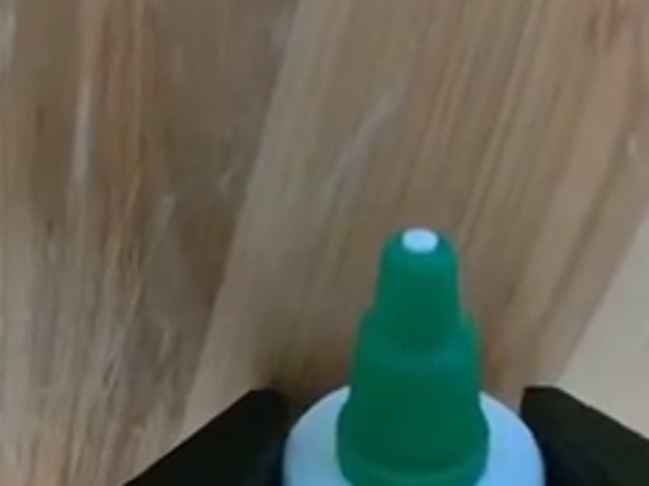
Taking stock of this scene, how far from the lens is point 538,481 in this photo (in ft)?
0.29

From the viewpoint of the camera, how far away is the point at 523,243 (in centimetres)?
10.1

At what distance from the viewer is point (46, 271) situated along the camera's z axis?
0.10m

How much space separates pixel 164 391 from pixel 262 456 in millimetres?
25

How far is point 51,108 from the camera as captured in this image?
87 mm

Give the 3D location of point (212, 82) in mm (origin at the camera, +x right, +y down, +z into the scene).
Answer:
(-11, -15, 88)

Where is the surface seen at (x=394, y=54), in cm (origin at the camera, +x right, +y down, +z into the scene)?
(0.7, -1.8, 8.8)

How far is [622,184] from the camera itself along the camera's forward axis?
0.324ft

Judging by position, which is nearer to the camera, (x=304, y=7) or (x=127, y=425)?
(x=304, y=7)

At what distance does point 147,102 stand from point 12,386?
0.127ft

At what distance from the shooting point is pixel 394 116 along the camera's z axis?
0.300ft

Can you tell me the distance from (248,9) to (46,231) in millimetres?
31

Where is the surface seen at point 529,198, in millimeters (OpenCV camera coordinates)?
(22, -5, 98)

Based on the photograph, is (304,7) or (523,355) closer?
(304,7)

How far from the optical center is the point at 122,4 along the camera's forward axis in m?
0.08

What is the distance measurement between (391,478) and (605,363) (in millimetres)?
39

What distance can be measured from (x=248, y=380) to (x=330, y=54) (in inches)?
1.60

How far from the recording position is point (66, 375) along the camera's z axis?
0.10 m

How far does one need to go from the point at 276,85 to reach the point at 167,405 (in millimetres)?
42

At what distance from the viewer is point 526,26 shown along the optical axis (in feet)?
0.29
